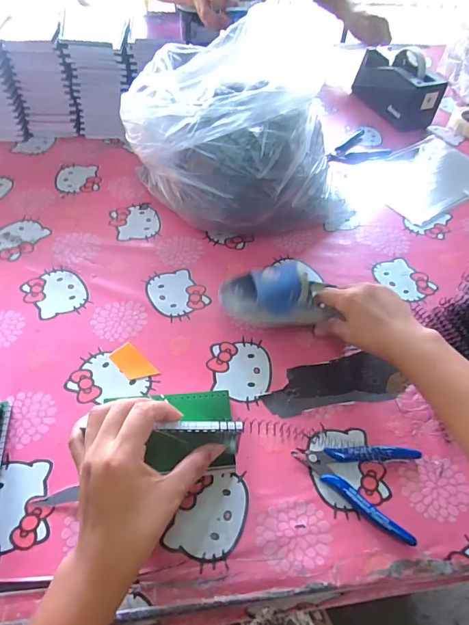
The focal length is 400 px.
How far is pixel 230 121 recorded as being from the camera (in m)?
0.507

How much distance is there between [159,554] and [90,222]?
463 mm

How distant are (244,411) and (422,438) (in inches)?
7.45

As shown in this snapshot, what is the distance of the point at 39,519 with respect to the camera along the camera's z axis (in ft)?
1.188

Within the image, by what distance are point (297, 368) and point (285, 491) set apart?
0.451ft

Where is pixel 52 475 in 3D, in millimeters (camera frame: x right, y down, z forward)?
(-175, 157, 384)

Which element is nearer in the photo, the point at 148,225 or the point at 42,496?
the point at 42,496

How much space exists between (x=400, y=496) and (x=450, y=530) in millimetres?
50

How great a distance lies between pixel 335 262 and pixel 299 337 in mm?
153

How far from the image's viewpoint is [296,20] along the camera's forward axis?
1128 millimetres

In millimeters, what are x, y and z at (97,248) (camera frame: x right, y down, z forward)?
(-198, -92, 579)

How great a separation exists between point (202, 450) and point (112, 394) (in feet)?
0.534

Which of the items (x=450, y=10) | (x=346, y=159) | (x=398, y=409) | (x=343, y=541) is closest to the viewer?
(x=343, y=541)

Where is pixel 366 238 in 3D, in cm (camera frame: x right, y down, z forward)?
(20.4, -11.4, 61.9)

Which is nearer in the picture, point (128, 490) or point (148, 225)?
point (128, 490)

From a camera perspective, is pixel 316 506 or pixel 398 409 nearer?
pixel 316 506

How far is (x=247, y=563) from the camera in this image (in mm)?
347

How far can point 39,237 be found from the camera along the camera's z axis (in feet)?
1.923

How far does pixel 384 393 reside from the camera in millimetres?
458

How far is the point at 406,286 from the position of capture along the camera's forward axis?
0.560 metres

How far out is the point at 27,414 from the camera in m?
0.423

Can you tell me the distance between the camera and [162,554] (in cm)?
34.9

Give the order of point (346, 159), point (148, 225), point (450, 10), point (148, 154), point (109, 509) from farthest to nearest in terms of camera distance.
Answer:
point (450, 10) → point (346, 159) → point (148, 225) → point (148, 154) → point (109, 509)
